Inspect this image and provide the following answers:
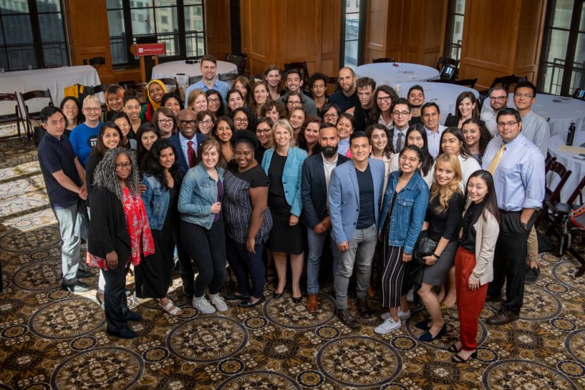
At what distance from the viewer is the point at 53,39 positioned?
511 inches

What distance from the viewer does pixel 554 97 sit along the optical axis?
9492 millimetres

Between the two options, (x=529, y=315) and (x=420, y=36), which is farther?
(x=420, y=36)

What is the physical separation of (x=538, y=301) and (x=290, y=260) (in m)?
2.31

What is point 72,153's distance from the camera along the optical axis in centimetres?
541

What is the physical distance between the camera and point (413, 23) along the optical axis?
44.7 ft

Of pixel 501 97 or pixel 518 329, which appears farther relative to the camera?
pixel 501 97

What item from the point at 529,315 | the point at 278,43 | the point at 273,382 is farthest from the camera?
the point at 278,43

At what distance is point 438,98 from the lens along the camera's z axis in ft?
29.5

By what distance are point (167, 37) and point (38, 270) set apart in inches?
368

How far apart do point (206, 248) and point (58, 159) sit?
1.59m

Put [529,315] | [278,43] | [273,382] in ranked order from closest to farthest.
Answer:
[273,382] → [529,315] → [278,43]

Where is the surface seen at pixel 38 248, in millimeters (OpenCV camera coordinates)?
(-2774, 586, 6496)

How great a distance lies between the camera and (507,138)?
4926mm

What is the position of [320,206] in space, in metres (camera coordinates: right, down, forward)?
(0.24, 0.10, 5.04)

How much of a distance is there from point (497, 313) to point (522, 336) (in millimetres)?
321

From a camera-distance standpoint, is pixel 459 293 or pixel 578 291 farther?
pixel 578 291

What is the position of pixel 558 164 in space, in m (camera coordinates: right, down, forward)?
(2.87, -0.32, 6.41)

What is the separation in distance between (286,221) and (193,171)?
3.12 ft

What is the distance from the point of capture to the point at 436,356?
15.3 feet

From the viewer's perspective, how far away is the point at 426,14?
1327cm

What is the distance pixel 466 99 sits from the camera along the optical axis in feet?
19.2

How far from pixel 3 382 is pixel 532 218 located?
170 inches
